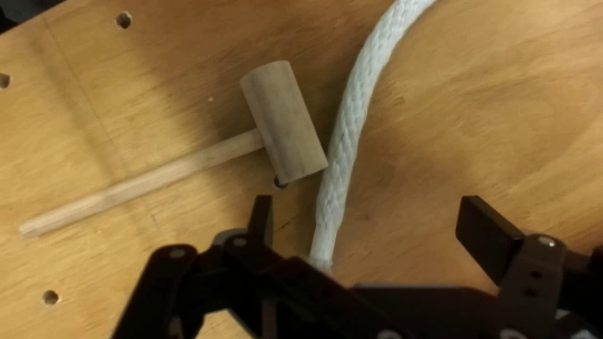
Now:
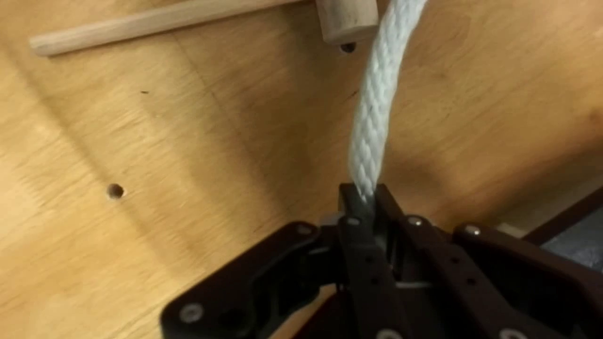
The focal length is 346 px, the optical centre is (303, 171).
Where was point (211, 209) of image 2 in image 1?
hidden
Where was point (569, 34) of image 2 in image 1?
[485, 189]
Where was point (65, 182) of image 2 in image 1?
[4, 285]
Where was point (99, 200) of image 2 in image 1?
[34, 304]
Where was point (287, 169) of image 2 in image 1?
hidden
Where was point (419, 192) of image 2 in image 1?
hidden
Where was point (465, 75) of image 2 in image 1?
[388, 217]
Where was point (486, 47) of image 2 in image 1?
[408, 195]
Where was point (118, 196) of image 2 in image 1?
[53, 302]
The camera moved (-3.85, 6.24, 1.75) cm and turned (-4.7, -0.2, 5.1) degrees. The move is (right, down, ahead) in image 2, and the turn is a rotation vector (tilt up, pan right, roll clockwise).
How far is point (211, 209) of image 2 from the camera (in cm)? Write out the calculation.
Same point in image 1: hidden, so can't triangulate
Depth ≈ 20.7 cm
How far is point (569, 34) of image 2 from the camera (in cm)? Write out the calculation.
Same point in image 1: (485, 189)
Lens distortion: small
Without the rotation = (485, 189) rotated by (4.7, 0.2, -5.1) degrees = (486, 144)
Shift in y = 144 - 34 = 110 px
Pixels from centre = 144 - 171 = -27 px
Depth = (focal length · move down - pixels from centre · move ahead) / shift = (346 · 6.24 - (-27) · 1.75) / 110 = (2159.04 - (-47.25)) / 110 = 2206.29 / 110 = 20.1 cm
